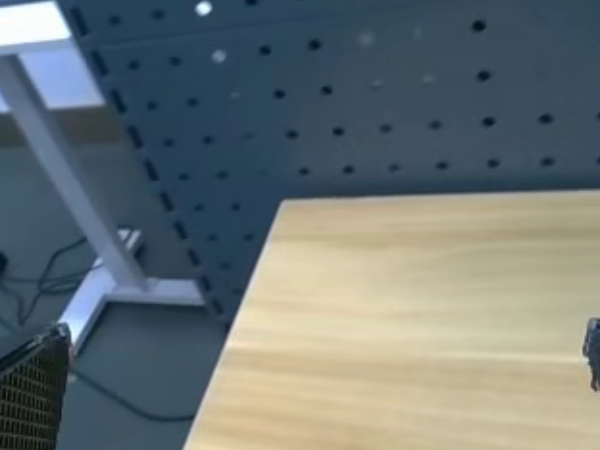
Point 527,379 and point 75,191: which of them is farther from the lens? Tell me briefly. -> Probably point 75,191.
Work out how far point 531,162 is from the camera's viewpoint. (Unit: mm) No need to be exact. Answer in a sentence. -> It's about 356 millimetres away.
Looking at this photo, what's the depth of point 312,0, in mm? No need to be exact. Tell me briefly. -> 328 millimetres or so.
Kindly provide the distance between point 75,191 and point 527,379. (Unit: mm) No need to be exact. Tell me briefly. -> Just about 969 millimetres.
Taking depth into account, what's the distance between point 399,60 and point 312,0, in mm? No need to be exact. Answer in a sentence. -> I'd say 45 millimetres.
